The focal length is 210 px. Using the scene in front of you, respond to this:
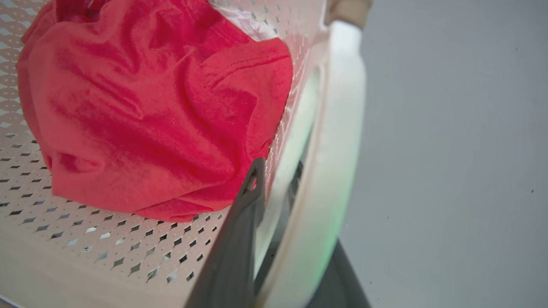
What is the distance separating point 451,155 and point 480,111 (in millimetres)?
99

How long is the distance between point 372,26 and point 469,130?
0.822ft

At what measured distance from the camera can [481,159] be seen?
1.174 feet

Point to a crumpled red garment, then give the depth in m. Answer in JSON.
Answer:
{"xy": [150, 107], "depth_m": 0.195}

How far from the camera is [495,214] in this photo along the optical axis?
0.30 metres

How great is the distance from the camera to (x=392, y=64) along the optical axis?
0.36 m

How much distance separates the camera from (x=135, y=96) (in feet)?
0.64

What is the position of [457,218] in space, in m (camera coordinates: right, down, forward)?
(0.272, 0.098, 0.301)

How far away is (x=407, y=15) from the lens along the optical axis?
35.3 centimetres

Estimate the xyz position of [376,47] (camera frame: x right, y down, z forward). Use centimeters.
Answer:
(17.8, -18.0, 35.9)

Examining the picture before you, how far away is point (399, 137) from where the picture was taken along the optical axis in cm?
36.1

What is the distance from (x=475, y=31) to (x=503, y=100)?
0.13m

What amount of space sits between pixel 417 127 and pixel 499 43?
8.40 inches

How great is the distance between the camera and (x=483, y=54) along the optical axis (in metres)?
0.35

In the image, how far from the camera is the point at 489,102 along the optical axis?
0.36 metres
